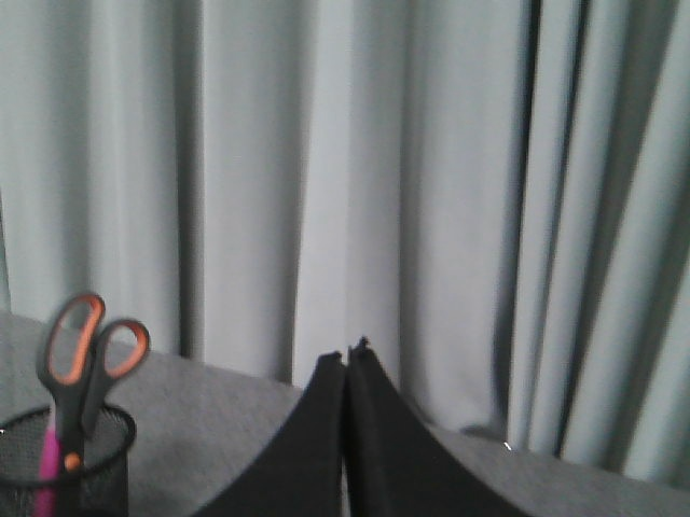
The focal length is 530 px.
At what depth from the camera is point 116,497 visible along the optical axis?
0.360m

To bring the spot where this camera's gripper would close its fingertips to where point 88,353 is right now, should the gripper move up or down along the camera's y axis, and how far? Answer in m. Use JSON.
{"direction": "down", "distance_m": 0.044}

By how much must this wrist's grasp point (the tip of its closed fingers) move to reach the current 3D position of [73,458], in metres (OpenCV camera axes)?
(-0.183, 0.108, 0.236)

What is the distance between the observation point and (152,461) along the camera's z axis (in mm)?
475

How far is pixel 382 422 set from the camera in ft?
0.269

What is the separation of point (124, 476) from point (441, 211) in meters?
0.365

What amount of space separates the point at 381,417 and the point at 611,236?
0.501 metres

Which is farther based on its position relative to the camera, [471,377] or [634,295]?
[471,377]

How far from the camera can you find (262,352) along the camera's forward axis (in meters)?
0.626

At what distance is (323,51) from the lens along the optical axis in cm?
51.2

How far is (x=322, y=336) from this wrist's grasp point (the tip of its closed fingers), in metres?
0.471

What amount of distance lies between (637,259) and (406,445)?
0.484 metres

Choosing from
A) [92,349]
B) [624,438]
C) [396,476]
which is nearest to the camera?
[396,476]

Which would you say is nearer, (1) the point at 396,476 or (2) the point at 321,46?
(1) the point at 396,476

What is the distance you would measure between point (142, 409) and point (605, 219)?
1.655 feet

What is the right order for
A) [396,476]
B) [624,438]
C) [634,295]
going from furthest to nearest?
1. [624,438]
2. [634,295]
3. [396,476]

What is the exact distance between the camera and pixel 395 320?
0.563 metres

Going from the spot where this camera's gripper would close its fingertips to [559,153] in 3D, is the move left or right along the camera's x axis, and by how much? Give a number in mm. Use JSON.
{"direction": "right", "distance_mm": 189}

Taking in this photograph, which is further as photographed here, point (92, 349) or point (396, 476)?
point (92, 349)

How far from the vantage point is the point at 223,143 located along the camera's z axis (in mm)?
562

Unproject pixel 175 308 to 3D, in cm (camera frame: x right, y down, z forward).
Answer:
(-21.5, 7.6, 65.5)

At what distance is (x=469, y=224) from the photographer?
535 millimetres

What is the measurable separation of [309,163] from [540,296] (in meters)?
0.266

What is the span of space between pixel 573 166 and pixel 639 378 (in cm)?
22.6

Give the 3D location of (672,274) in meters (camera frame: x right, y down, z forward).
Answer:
(0.302, 0.025, 0.498)

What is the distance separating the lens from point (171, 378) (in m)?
0.610

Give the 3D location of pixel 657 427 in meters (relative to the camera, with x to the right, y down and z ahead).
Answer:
(0.292, 0.170, 0.504)
